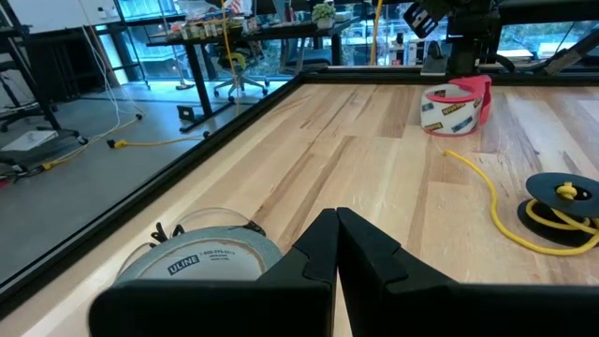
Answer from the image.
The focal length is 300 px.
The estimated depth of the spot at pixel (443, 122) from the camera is 0.44 metres.
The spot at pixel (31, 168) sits 2.65 metres from the camera.
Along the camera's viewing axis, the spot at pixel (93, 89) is 4.39 metres out.
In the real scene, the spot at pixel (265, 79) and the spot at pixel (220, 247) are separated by 3.53 metres, point to point.
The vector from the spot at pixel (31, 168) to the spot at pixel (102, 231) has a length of 3.18 metres.
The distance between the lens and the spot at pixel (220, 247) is 0.20 metres.
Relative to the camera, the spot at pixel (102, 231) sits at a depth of 0.33 metres.
